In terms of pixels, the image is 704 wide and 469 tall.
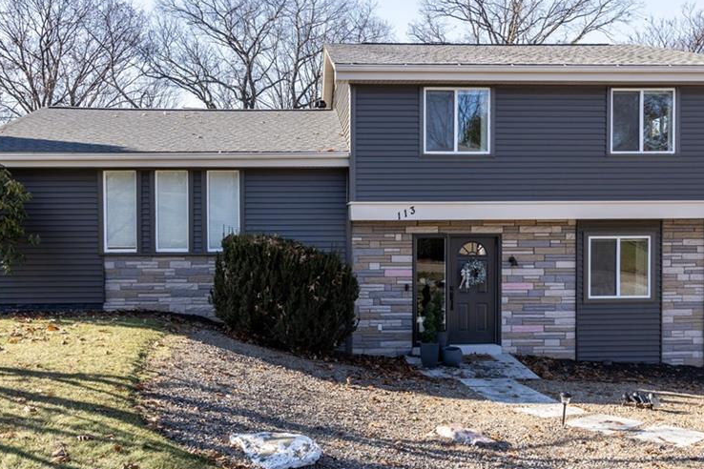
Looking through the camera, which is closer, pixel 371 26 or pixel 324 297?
pixel 324 297

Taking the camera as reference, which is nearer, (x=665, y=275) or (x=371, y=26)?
(x=665, y=275)

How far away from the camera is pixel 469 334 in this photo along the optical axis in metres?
11.9

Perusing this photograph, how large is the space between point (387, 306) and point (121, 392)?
602 centimetres

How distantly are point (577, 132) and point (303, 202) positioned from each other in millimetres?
4910

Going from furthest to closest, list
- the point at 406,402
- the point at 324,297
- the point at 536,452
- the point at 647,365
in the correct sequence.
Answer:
the point at 647,365, the point at 324,297, the point at 406,402, the point at 536,452

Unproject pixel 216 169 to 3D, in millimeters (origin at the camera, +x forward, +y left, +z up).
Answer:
(11577, 2429, 1170)

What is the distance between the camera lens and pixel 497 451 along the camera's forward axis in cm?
611

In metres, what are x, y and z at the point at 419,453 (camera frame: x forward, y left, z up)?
(5.87, -0.59, -1.92)

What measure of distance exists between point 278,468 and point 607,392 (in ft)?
20.4

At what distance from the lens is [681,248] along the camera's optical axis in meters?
11.8

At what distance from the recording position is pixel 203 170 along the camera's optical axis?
11.6 metres

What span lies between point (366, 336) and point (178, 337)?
3627 millimetres

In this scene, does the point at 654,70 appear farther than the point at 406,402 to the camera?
Yes

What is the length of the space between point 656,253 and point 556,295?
1929mm

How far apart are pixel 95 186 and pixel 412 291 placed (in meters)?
5.90

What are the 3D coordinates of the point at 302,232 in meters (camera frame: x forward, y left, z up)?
(11.82, 0.89, 0.05)

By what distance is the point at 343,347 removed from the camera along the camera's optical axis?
11.5 m

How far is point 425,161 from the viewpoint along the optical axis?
10992 millimetres

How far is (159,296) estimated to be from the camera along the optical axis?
11668mm

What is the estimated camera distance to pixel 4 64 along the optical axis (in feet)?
82.6

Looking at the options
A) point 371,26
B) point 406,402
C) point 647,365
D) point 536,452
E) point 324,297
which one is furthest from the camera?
point 371,26

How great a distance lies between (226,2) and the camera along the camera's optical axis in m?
29.8
